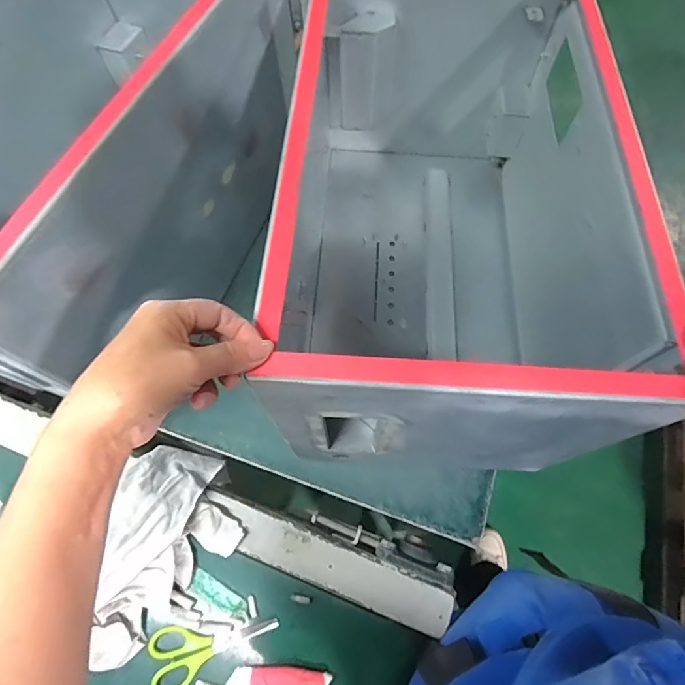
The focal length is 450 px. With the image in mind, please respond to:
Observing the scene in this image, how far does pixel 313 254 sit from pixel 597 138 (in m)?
0.403

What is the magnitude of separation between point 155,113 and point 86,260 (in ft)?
0.496

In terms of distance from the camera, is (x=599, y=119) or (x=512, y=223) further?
(x=512, y=223)

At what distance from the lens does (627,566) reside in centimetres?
118.1

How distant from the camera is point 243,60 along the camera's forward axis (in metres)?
0.514

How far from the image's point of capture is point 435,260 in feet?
2.237

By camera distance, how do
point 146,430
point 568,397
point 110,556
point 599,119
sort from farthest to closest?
1. point 110,556
2. point 599,119
3. point 568,397
4. point 146,430

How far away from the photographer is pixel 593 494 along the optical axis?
1221 millimetres

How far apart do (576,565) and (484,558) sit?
31.4cm

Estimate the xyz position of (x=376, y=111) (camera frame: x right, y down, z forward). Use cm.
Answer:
(5.3, -35.3, 66.0)

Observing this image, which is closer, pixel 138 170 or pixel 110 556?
pixel 138 170

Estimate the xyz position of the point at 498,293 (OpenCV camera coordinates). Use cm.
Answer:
(23.7, -7.5, 65.4)

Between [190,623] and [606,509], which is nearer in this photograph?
[190,623]

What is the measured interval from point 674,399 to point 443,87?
0.587 metres

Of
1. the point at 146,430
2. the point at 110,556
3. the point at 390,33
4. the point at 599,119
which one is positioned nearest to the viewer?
the point at 146,430

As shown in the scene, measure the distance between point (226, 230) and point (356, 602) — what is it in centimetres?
46.9

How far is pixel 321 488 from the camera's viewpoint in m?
0.562

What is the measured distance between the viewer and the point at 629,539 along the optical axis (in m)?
1.188

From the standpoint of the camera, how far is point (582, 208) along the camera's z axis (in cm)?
43.9

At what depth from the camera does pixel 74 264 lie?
0.380m

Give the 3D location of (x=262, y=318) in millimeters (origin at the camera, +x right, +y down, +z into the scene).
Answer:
(-52, -17, 299)

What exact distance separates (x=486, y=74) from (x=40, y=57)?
2.006ft

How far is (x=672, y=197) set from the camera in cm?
163.2
